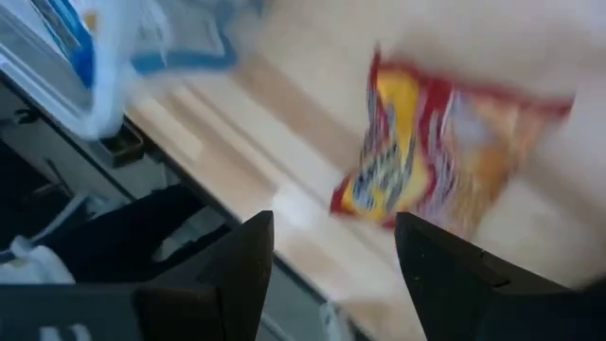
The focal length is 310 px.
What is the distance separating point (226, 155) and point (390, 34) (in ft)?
0.67

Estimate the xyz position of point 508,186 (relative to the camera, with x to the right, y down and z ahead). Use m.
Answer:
(0.142, 0.009, 0.214)

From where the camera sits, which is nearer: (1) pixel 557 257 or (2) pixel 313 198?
(1) pixel 557 257

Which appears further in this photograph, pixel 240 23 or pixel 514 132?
pixel 240 23

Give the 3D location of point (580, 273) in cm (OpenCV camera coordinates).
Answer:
(19.2, 7.0, 21.3)

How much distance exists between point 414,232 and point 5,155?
3.03 meters

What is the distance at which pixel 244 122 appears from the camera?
1.001 ft

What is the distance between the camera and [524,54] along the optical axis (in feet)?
0.60

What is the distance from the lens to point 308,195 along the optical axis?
0.994 ft

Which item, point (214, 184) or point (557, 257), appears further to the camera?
point (214, 184)

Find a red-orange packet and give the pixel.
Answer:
[436, 151]

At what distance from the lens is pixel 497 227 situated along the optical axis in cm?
22.9

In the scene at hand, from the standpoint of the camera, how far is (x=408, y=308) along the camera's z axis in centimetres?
29.6

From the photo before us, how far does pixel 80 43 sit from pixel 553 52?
288mm

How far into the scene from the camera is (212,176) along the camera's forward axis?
1.174 ft

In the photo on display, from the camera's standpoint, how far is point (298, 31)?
0.24m

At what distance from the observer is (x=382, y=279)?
29.8 centimetres

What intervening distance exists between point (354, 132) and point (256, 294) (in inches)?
7.55
